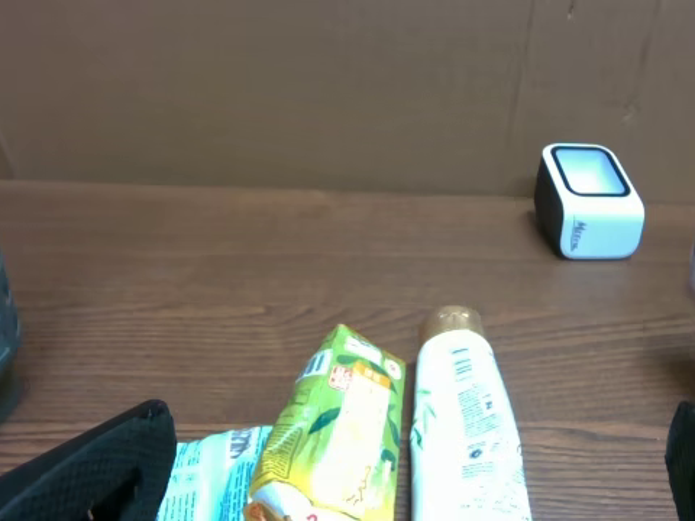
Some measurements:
Estimate the small white box-shaped scanner at [587, 200]'s real width, not how big it looks in the image. No need to be exact.
Answer: 4 inches
From the camera's point of view, is the white tube at [466, 463] or the small white box-shaped scanner at [587, 200] farther away?
Answer: the small white box-shaped scanner
what is distance between the small white box-shaped scanner at [587, 200] and the white tube at [466, 463]
No need to be exact.
Answer: 13 inches
